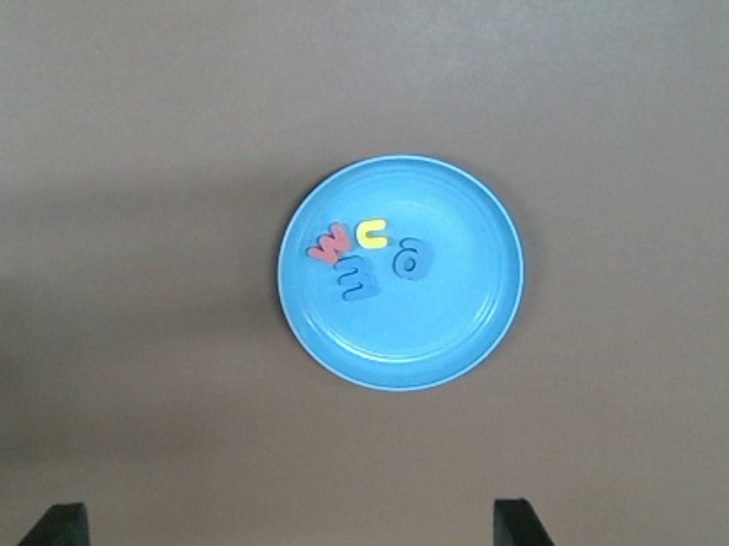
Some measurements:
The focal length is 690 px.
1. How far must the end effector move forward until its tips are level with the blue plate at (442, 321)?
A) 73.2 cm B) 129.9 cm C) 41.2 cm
C)
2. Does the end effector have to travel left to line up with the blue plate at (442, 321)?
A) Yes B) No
B)
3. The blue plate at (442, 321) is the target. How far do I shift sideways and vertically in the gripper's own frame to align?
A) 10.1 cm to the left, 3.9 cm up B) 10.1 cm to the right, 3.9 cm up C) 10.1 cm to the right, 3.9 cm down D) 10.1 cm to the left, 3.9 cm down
C)
